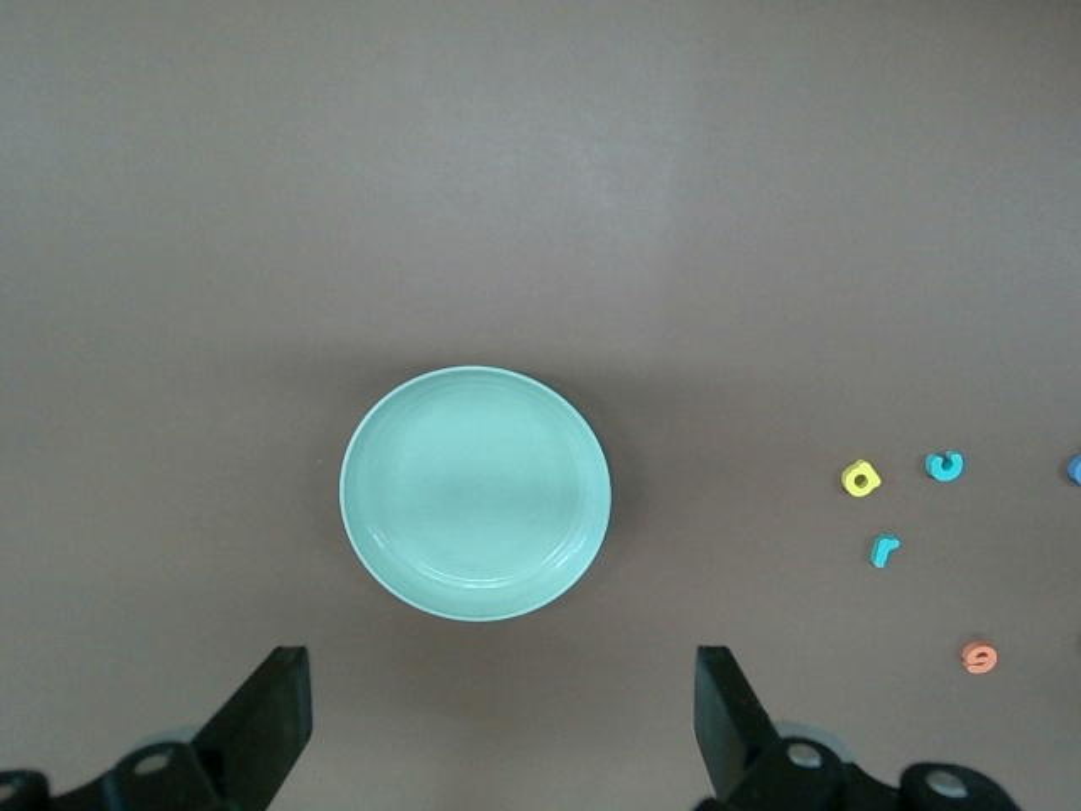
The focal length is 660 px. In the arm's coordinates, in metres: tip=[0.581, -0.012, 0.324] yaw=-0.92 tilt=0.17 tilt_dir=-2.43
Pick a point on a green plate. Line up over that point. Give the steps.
Green plate: at (477, 492)
Where the gripper would land: (525, 387)
Gap right in the picture ≈ -0.039 m
Gap up in the picture ≈ -0.085 m
Picture right, in the arm's axes = (cos(yaw), sin(yaw)) = (cos(-0.92), sin(-0.92)) = (0.606, -0.796)
Picture up, in the arm's axes = (-sin(yaw), cos(yaw)) = (0.796, 0.606)
Move = gap right × picture right + gap up × picture up = -0.039 × (0.606, -0.796) + (-0.085) × (0.796, 0.606) = (-0.091, -0.020) m
New position = tip + move = (0.581, -0.012) + (-0.091, -0.020) = (0.490, -0.032) m
Length of the move = √((-0.091)² + (-0.020)²) = 0.093 m
Already lined up (within 0.02 m)? 0.093 ≥ 0.02, so no
